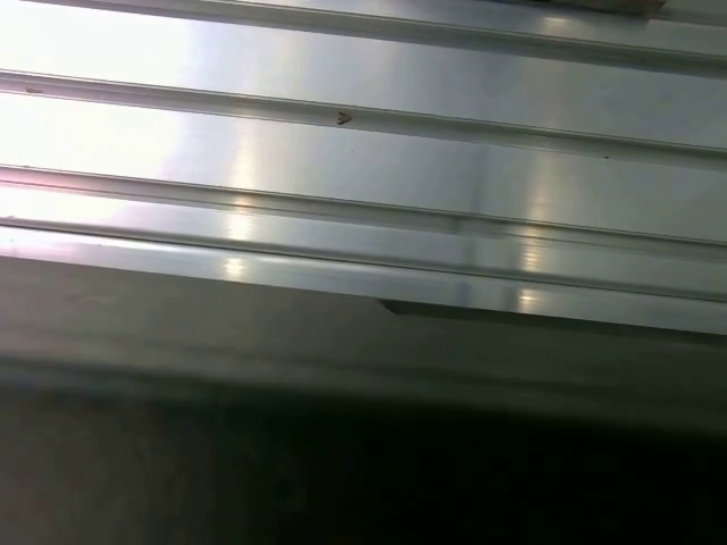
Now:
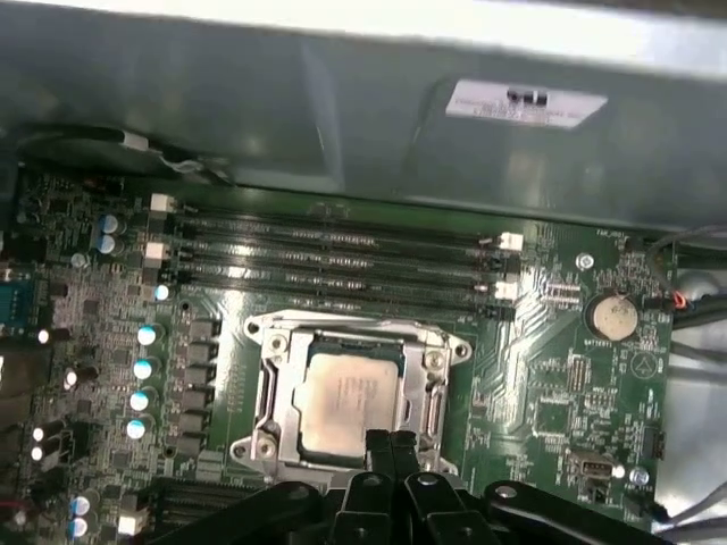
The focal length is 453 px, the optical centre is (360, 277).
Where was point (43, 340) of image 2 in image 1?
out of view
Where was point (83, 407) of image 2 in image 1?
out of view
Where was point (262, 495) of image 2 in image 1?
on the gripper
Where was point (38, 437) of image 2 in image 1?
out of view
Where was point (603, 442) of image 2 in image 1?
out of view
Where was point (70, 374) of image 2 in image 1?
out of view
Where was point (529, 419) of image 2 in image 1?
out of view
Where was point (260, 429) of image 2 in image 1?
out of view
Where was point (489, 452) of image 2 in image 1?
out of view
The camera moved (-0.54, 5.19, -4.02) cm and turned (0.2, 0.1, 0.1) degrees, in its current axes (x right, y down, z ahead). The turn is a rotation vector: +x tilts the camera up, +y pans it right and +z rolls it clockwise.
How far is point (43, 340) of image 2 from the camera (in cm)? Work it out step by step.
Match in image 1: out of view, so can't triangulate
Depth by eye: about 18.9 cm
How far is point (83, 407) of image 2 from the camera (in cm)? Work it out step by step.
Match in image 1: out of view, so can't triangulate
Depth by eye: about 20.1 cm
